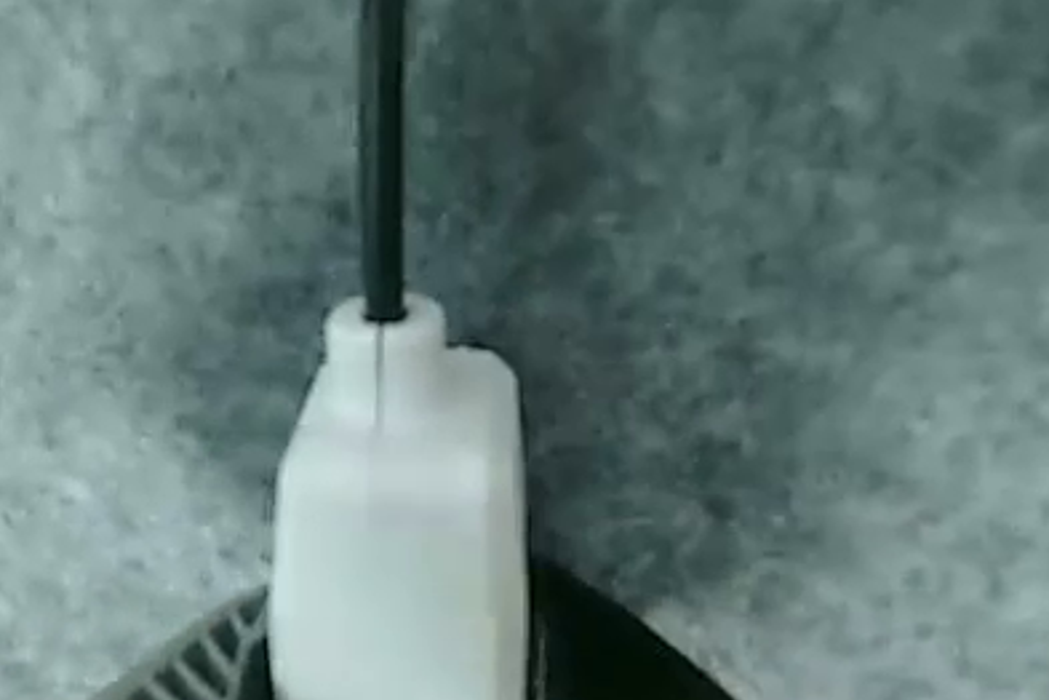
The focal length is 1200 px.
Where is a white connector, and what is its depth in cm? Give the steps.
Position in the image: (399, 508)
Edge pixels: (268, 618), (527, 618)
Size in pixels = 527 - 268 = 259 px
Real size ≈ 2.3 cm
Distance = focal length × real size / size in pixels = 1200 × 2.3 / 259 = 10.7 cm
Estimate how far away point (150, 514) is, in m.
0.137
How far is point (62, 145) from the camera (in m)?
0.122
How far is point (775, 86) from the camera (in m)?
0.100
